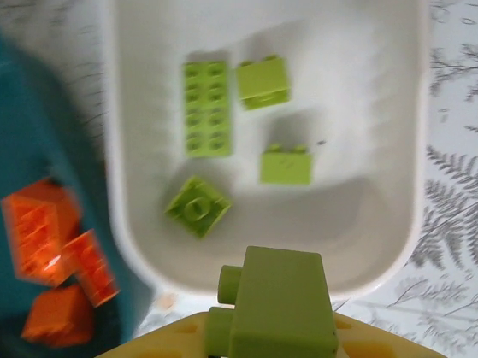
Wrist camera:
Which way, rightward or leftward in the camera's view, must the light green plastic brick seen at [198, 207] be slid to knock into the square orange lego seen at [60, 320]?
leftward

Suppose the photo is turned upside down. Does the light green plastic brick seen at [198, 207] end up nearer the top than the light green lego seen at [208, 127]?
yes

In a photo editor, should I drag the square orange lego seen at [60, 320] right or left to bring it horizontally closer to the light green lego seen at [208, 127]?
right

